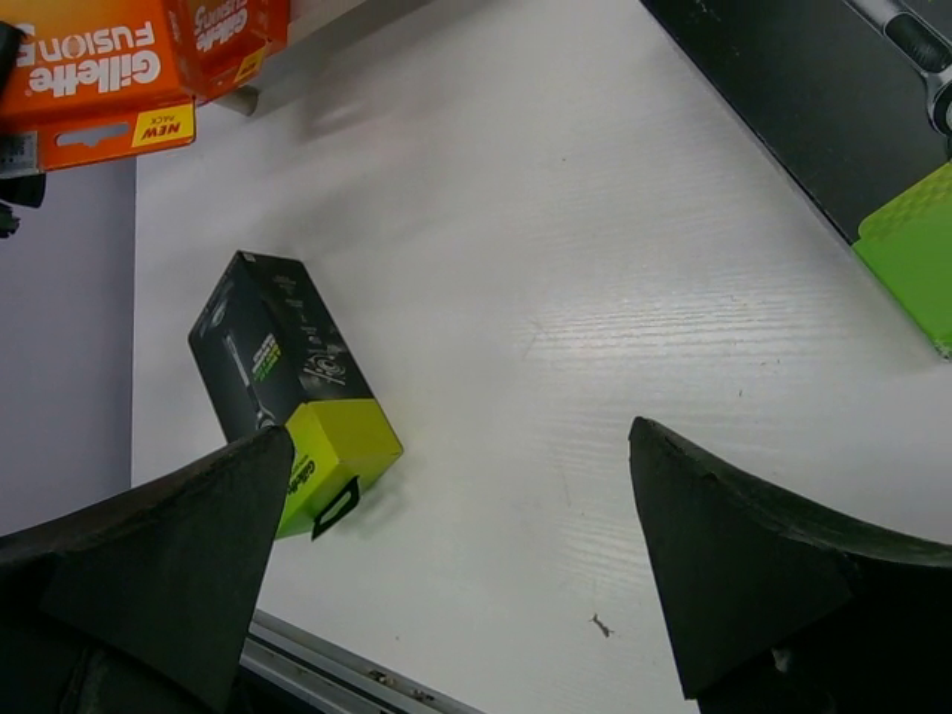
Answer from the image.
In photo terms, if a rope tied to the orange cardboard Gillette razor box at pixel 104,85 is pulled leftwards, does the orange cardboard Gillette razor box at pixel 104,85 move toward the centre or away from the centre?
away from the centre
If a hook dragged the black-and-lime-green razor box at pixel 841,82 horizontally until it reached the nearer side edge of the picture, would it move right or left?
right
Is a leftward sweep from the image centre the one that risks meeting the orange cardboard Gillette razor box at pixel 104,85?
yes
